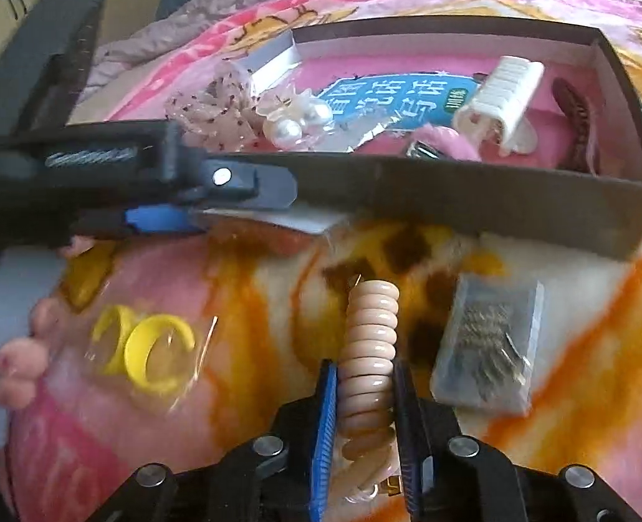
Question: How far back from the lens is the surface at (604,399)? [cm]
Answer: 9.8 cm

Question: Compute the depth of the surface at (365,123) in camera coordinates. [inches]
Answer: 8.2 in

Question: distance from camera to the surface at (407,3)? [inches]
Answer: 17.9 in

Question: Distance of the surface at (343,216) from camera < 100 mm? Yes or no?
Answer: no

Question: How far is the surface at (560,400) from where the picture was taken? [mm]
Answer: 106 mm

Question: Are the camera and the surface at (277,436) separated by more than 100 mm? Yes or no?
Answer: no

